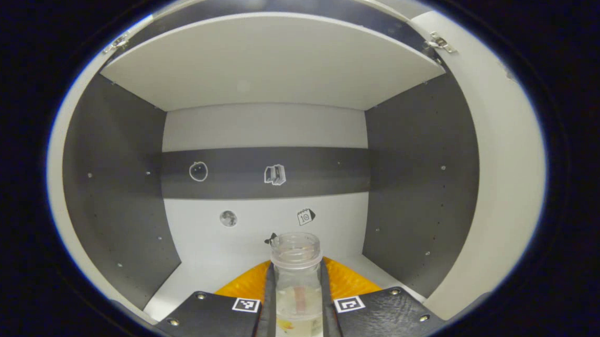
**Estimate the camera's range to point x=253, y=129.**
226 millimeters

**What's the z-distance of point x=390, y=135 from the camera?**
217 millimeters

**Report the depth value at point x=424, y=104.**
150 millimeters

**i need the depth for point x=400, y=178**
200 millimeters

